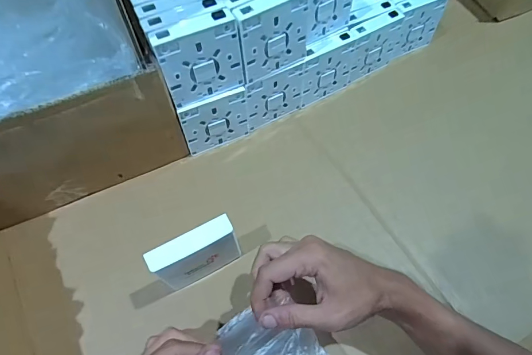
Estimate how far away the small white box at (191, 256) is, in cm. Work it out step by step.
Opposite edges: (150, 272), (234, 230)
True span ≈ 9.9 cm
Span in the image = √((234 − 150)² + (272 − 230)²) = 94 px
Focal length ≈ 360 px
Distance = focal length × true span ÷ span in the image = 360 × 9.9 ÷ 94 = 37.9 cm
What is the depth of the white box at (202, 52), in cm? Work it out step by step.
Opposite edges: (158, 64), (238, 34)
True span ≈ 9.3 cm
Span in the image = √((238 − 158)² + (64 − 34)²) = 85 px
Distance = focal length × true span ÷ span in the image = 360 × 9.3 ÷ 85 = 39.4 cm
